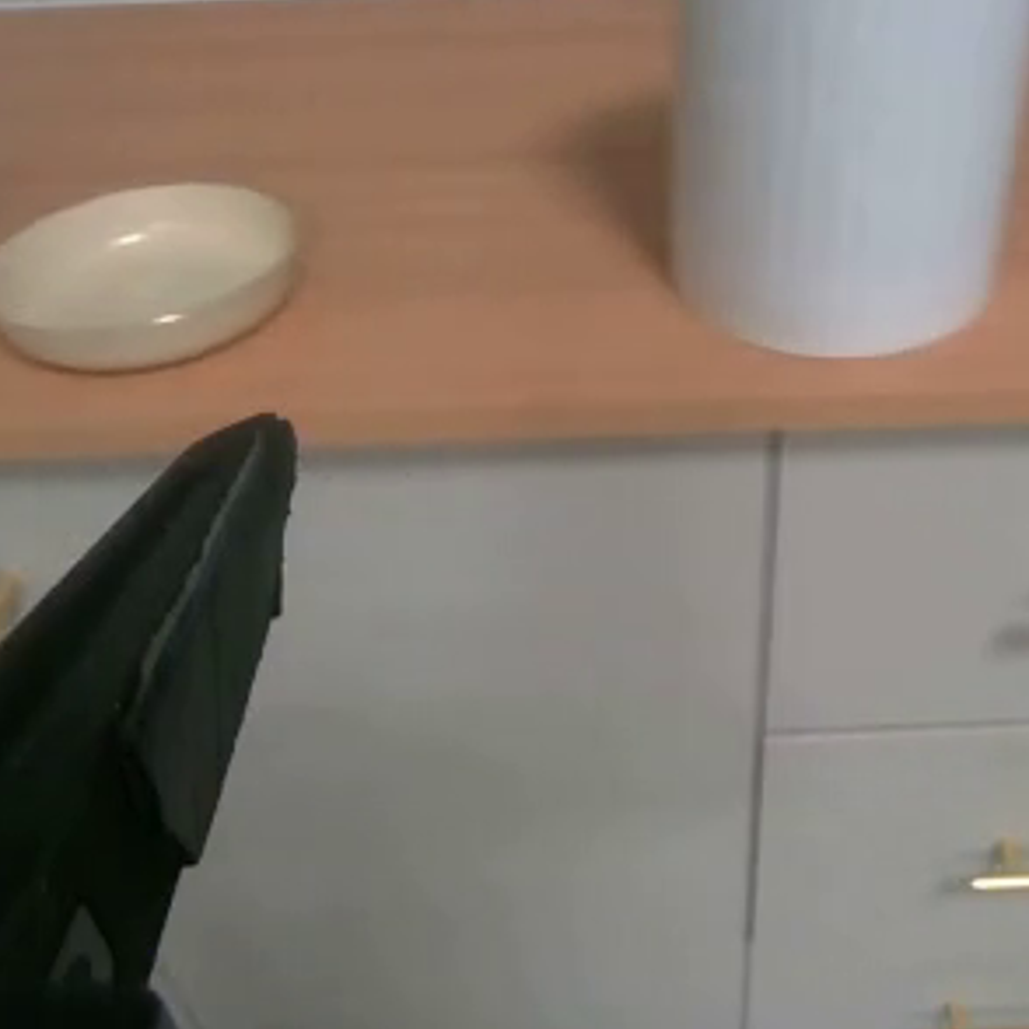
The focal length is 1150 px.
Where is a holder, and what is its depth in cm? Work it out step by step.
Pixel: (855, 85)
Edges: (677, 103), (1020, 107)
Size in pixels = √((1020 − 677)² + (107 − 103)²) = 343 px
Physical size ≈ 12.8 cm
Depth = focal length × physical size ÷ size in pixels = 1150 × 12.8 ÷ 343 = 42.9 cm
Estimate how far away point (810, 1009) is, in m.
0.854
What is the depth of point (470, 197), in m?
0.580
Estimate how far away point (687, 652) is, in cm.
56.5
